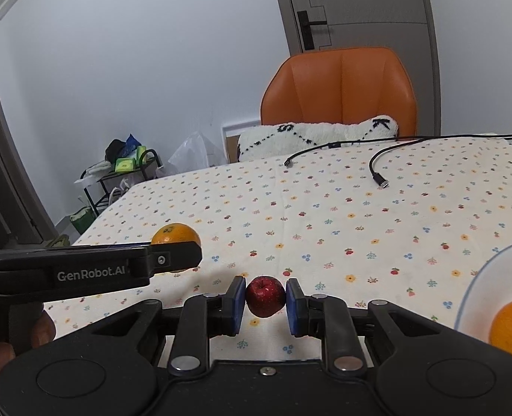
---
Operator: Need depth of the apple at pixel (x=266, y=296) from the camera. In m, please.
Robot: 0.12 metres.
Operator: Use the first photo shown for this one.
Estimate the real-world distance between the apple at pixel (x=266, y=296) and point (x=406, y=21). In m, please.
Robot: 1.73 metres.
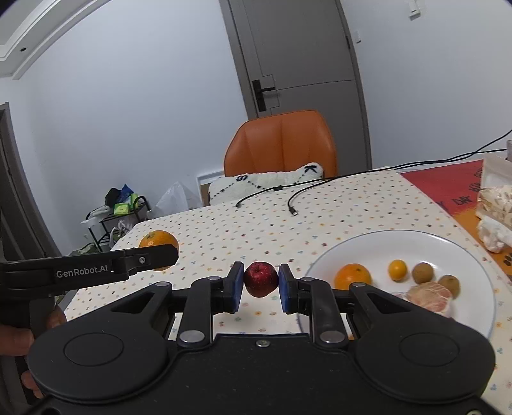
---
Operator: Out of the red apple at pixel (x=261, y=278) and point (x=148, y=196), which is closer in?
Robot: The red apple at pixel (x=261, y=278).
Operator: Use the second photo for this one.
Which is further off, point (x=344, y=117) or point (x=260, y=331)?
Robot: Point (x=344, y=117).
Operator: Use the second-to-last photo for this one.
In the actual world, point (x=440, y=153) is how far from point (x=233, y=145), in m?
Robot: 1.40 metres.
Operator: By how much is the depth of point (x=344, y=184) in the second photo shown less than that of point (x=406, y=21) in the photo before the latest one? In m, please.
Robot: 0.61 metres.
